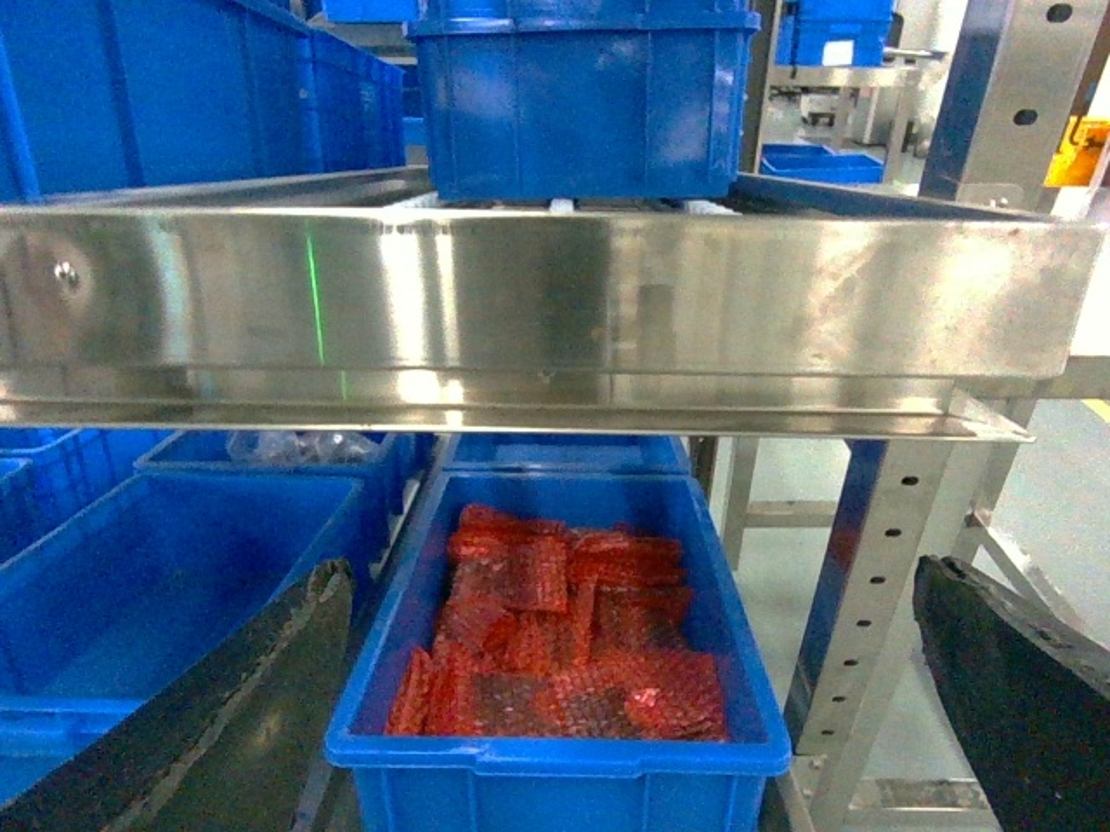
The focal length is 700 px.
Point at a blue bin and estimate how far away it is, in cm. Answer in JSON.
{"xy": [418, 784], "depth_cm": 51.6}
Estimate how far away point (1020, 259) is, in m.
0.284
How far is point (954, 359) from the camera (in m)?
0.301
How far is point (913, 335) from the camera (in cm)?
29.7
